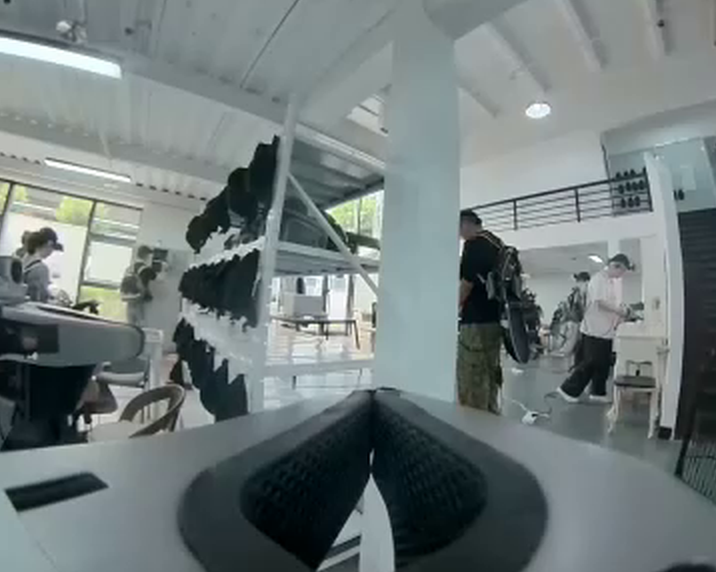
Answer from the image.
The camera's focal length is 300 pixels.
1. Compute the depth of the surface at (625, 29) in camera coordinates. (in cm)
about 314.5 cm
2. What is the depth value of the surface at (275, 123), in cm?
about 216.8 cm
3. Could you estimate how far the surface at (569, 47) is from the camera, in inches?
about 156.0 in
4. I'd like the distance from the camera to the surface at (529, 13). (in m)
about 3.448 m
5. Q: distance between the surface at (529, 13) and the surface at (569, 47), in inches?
about 51.5 in
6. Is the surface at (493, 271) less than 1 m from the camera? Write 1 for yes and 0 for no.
0
